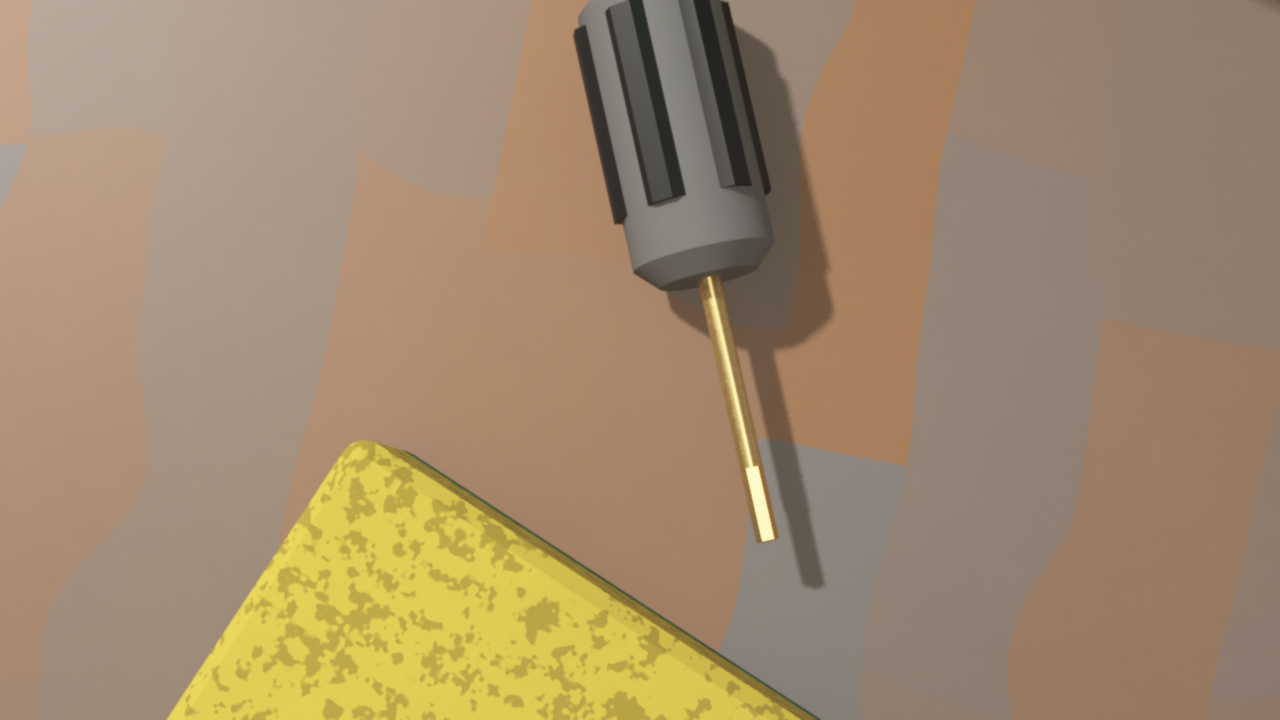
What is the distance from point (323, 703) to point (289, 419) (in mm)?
49

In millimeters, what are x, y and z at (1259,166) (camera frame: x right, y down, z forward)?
(88, -27, 240)

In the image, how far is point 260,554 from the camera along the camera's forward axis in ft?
0.78

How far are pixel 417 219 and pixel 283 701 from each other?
0.07 meters

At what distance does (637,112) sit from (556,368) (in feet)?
0.13

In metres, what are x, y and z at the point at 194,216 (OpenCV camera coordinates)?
(-0.064, -0.020, 0.242)

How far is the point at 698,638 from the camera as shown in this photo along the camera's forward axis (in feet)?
0.77

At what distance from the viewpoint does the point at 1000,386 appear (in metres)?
0.24

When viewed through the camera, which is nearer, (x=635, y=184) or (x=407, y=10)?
(x=635, y=184)

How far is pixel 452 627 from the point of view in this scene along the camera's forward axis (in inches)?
8.06

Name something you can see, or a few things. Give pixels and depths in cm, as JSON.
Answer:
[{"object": "screwdriver", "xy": [684, 171], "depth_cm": 22.1}]

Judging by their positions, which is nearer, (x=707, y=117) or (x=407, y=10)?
(x=707, y=117)

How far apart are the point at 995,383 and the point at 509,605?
7.8 cm

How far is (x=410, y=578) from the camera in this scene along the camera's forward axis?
205 millimetres

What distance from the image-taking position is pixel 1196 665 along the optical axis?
234mm

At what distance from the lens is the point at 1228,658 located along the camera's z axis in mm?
234

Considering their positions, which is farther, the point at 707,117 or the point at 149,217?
the point at 149,217

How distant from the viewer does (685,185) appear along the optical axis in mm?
221
